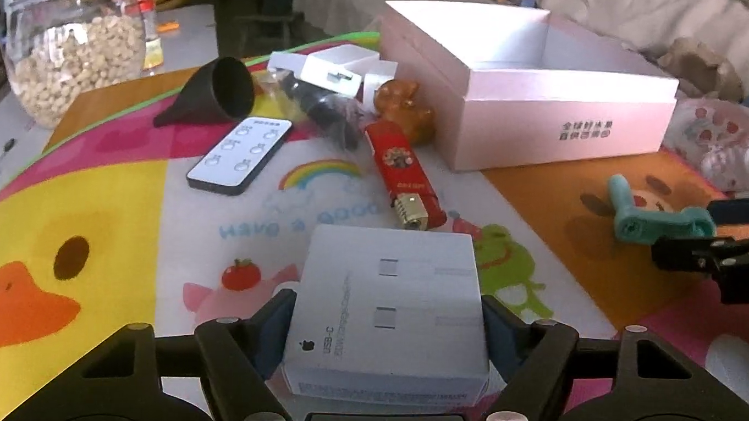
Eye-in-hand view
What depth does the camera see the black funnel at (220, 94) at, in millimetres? Estimated at 273 millimetres.
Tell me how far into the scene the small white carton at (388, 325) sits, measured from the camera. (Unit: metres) The depth is 0.13 metres.
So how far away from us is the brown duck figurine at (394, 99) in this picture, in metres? Around 0.27 metres.
